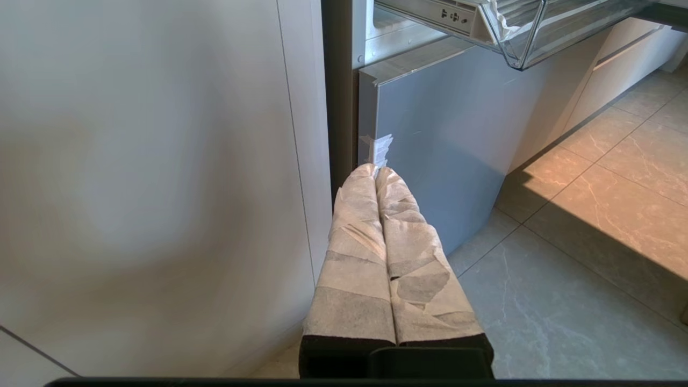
(1) Which one is closer to the lens, the spot at pixel (587, 277) or the spot at pixel (432, 201), in this image? Answer in a sentence.
Solution: Of the spot at pixel (587, 277) and the spot at pixel (432, 201), the shallower in depth is the spot at pixel (432, 201).
(2) The spot at pixel (57, 130): more than 30 inches from the lens or not? Write 1 for yes and 0 for no.
Solution: 0
(3) Verify: the spot at pixel (446, 145) has smaller depth from the camera than the spot at pixel (147, 176). Write 1 for yes and 0 for no.
Solution: 0
(4) In this image, which is closer: the spot at pixel (156, 235) or the spot at pixel (250, 292)? Answer in a sentence.
Solution: The spot at pixel (156, 235) and the spot at pixel (250, 292) differ in depth, and the closer of them is the spot at pixel (156, 235).
